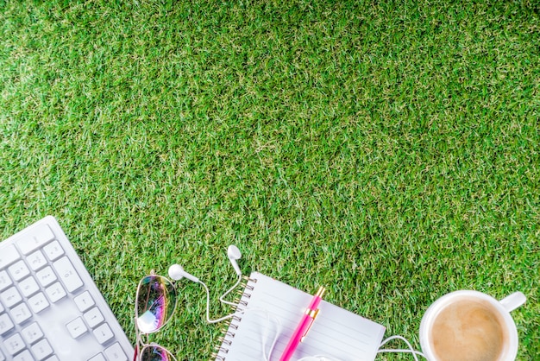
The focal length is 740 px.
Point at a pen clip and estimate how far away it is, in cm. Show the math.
Location: (312, 317)
Edge pixels: (302, 341), (314, 309)
Apparent size = sqrt((314 - 302)^2 + (341 - 309)^2) = 34 px
True size: about 3.1 cm
Depth = focal length * true size / apparent size = 740 * 3.1 / 34 = 67.5 cm
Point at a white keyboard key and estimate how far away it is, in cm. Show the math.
Location: (35, 238)
Edge pixels: (19, 248), (50, 230)
Apparent size = sqrt((50 - 19)^2 + (248 - 230)^2) = 36 px
True size: about 3.3 cm
Depth = focal length * true size / apparent size = 740 * 3.3 / 36 = 67.8 cm
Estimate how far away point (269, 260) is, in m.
0.738
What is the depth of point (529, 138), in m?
0.758
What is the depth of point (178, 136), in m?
0.765
